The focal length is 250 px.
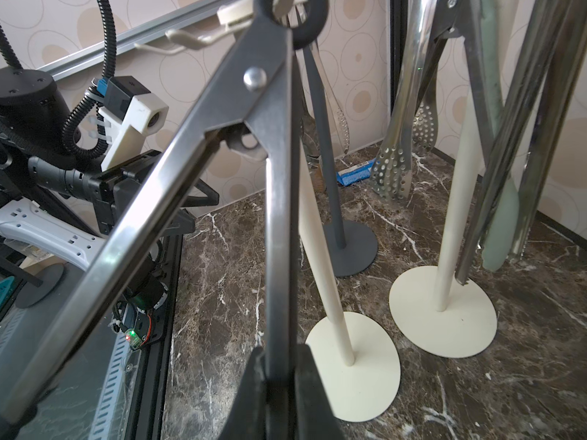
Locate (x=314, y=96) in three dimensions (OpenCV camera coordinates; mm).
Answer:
(27, -153, 329)

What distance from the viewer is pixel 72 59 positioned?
0.486 metres

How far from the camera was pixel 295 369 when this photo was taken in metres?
0.079

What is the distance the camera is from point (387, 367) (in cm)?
35.5

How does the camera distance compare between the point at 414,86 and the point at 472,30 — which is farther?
the point at 414,86

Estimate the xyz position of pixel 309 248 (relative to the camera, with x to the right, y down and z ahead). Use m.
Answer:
(0.013, 0.023, 0.211)

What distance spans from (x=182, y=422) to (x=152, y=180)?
0.446 m

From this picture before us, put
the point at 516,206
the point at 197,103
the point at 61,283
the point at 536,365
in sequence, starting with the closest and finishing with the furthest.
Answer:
1. the point at 197,103
2. the point at 516,206
3. the point at 536,365
4. the point at 61,283

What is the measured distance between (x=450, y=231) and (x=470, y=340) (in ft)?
0.555

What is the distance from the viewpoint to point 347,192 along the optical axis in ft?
2.085

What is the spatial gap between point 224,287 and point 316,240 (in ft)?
1.249

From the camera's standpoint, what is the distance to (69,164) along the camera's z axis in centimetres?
25.3

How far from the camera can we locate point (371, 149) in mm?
736

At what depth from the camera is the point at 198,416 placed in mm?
371

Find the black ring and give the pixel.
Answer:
[317, 29]

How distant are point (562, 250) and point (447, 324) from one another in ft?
0.738

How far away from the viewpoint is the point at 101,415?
0.402m

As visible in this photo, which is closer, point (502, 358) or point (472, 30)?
point (472, 30)
